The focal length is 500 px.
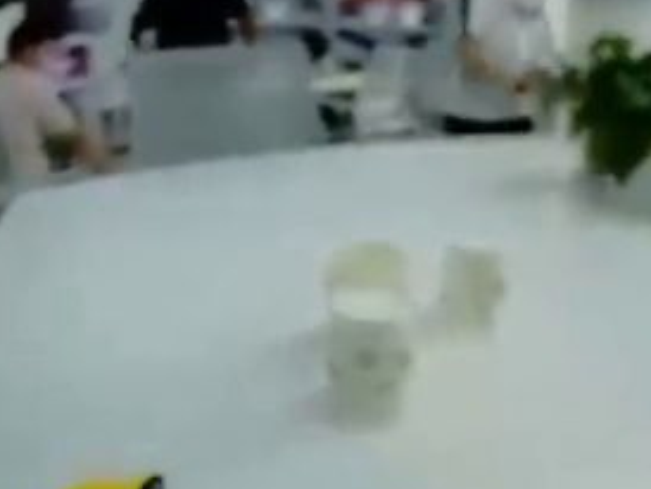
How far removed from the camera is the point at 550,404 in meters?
0.337

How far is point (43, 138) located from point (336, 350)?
76.61 inches

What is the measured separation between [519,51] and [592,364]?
1338mm

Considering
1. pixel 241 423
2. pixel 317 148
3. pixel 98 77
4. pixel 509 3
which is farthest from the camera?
pixel 98 77

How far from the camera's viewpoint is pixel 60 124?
1854 millimetres

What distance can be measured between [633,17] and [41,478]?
22.363 ft

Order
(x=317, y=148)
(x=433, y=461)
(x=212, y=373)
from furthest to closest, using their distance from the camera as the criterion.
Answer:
(x=317, y=148) > (x=212, y=373) > (x=433, y=461)

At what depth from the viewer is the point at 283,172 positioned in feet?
3.289

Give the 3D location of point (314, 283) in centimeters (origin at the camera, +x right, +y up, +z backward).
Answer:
(-1.2, -4.2, -54.4)

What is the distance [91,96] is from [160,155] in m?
2.122

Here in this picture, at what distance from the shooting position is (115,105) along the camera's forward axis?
9.416 feet

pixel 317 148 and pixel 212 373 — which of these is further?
pixel 317 148

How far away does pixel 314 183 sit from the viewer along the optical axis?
90.6cm

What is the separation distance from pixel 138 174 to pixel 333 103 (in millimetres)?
1995

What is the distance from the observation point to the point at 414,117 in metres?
2.591

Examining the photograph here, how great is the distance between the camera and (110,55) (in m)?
2.783

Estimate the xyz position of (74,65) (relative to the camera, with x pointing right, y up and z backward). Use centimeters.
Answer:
(-155.3, 105.0, -264.1)

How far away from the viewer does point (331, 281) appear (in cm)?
40.0

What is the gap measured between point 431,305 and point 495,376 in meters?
0.125

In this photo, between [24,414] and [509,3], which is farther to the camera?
[509,3]

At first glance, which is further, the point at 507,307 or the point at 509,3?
the point at 509,3

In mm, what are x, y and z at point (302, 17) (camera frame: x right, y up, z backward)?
(-319, 2312, -4857)

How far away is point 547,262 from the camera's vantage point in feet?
1.889
